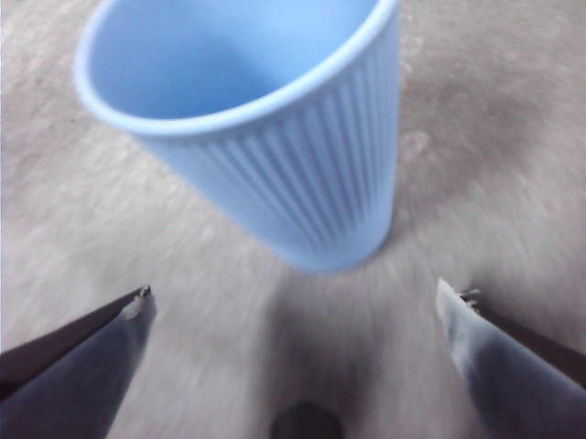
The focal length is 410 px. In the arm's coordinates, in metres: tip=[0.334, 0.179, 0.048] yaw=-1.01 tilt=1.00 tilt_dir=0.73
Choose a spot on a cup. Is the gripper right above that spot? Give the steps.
Cup: pixel (265, 100)
Going straight down, the gripper lands at: (299, 297)
Error right in the picture ≈ 0.011 m (as if seen from straight overhead; perspective puts the point's pixel left of the landing spot)
Error up in the picture ≈ 0.007 m
Picture right, in the arm's axes = (cos(yaw), sin(yaw)) = (cos(-1.01), sin(-1.01)) = (0.532, -0.847)
Picture up, in the arm's axes = (-sin(yaw), cos(yaw)) = (0.847, 0.532)
Move = error right × picture right + error up × picture up = 0.011 × (0.532, -0.847) + 0.007 × (0.847, 0.532) = (0.012, -0.006) m
New position = tip + move = (0.334, 0.179) + (0.012, -0.006) = (0.346, 0.173) m
Distance to move = √(0.012² + (-0.006)²) = 0.013 m
Lined up (within 0.02 m)? 0.013 < 0.02, so yes
